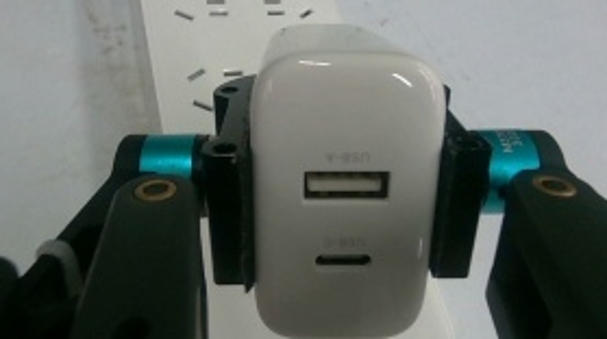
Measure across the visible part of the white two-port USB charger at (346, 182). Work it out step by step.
True span: about 3.2 cm
Opposite edges: (255, 182), (436, 182)
Span in the image = 436 - 255 = 181 px
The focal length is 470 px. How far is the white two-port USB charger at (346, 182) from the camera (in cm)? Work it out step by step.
Distance = focal length * true span / span in the image = 470 * 3.2 / 181 = 8.3 cm
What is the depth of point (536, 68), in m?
0.285
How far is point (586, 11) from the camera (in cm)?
33.0
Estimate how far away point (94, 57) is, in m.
0.202
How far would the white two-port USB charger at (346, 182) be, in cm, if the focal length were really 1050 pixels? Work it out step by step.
Distance = focal length * true span / span in the image = 1050 * 3.2 / 181 = 18.6 cm
